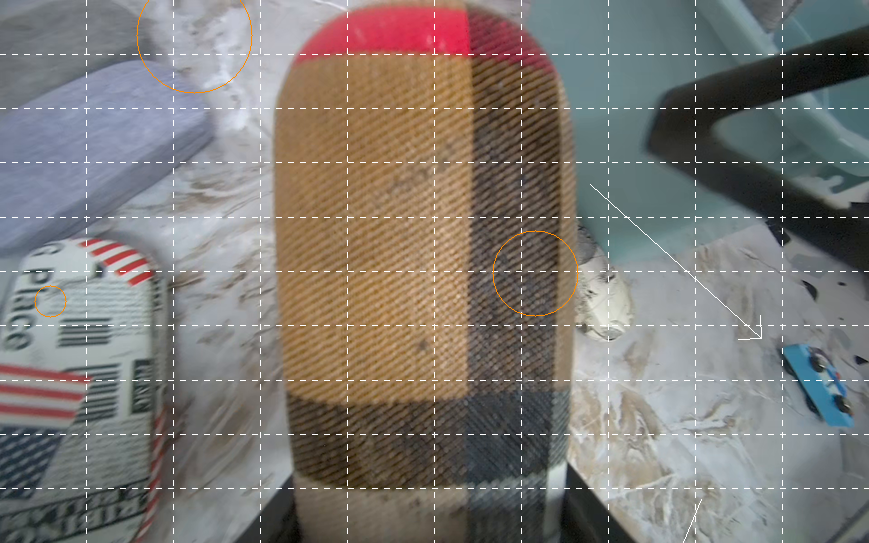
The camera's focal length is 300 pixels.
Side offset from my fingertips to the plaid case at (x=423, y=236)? Looks like 1 millimeter left.
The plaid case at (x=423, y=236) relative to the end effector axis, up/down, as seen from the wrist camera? 70 millimeters up relative to the gripper axis.
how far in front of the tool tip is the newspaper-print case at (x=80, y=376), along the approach 55 millimeters more.
